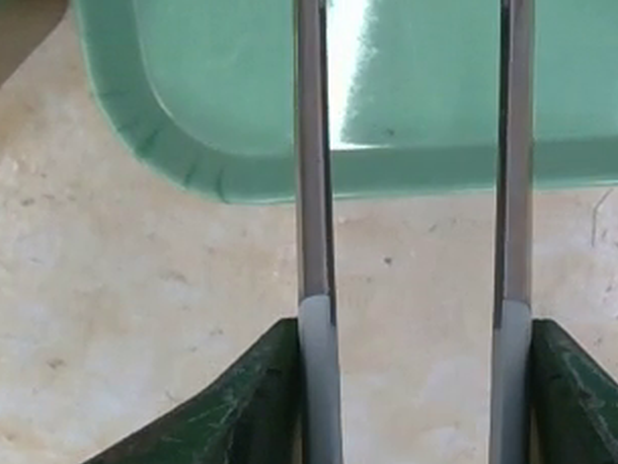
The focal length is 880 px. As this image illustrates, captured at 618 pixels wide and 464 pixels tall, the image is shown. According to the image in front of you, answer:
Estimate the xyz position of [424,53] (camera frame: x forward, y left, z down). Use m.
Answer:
(0.258, -0.035, -0.053)

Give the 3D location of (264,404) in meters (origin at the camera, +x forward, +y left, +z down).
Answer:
(0.105, 0.005, 0.020)

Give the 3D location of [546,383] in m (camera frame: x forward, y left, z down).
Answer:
(0.112, -0.031, 0.020)

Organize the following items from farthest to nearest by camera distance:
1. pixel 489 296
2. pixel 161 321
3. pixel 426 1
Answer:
pixel 161 321, pixel 489 296, pixel 426 1

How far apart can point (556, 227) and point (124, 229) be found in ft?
0.456

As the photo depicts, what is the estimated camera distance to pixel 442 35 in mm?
256

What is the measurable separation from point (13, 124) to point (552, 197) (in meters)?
0.172

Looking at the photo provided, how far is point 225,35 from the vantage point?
268 mm

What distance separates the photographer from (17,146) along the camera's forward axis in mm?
295

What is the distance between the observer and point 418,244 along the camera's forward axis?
27.9 cm

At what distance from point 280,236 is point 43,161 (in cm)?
7.9

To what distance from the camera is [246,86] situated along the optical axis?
0.272m

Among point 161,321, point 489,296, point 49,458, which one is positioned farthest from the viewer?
point 49,458

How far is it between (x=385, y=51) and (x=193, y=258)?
0.093 m

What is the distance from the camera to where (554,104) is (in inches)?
10.03

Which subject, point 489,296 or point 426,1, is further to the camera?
point 489,296

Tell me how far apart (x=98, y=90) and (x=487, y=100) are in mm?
113

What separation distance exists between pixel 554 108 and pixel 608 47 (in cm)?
2.4

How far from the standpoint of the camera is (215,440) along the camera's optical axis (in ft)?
0.303

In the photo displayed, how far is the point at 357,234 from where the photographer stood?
0.923 ft

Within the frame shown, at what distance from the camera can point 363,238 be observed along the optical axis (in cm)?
28.2

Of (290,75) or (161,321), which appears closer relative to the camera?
(290,75)

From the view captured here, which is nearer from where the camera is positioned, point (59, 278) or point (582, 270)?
point (582, 270)
